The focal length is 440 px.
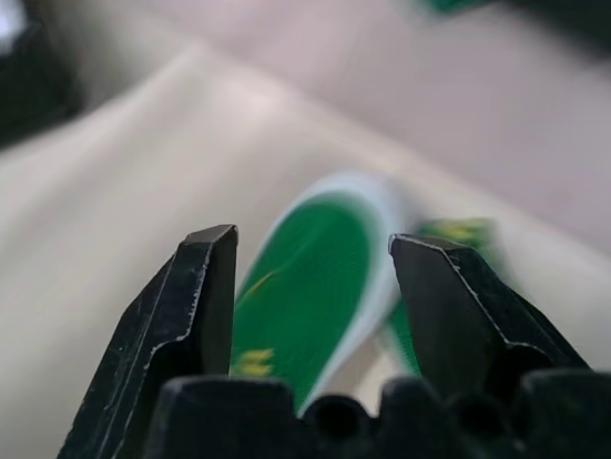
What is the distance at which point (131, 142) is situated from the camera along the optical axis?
0.856 ft

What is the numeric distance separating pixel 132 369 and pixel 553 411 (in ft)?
0.183

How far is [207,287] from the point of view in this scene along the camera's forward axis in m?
0.072

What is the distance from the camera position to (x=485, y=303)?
7.1 cm

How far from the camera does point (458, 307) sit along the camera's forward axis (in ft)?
0.249

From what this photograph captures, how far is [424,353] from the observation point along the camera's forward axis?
0.293 feet

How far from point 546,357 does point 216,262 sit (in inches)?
2.15

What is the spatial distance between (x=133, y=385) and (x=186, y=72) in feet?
0.865

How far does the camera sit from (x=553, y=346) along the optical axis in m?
0.066

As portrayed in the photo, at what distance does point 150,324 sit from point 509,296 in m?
0.057

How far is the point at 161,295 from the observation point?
0.069 m

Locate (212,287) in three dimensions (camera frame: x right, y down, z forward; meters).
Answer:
(-0.016, 0.010, 0.075)

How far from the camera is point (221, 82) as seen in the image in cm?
27.9

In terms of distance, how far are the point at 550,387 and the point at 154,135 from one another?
251 mm

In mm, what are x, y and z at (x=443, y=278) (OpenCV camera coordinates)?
(25, 9, 82)

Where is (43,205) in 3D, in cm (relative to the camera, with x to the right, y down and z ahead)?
(-15.2, -1.4, 24.5)

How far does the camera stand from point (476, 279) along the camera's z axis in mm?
76
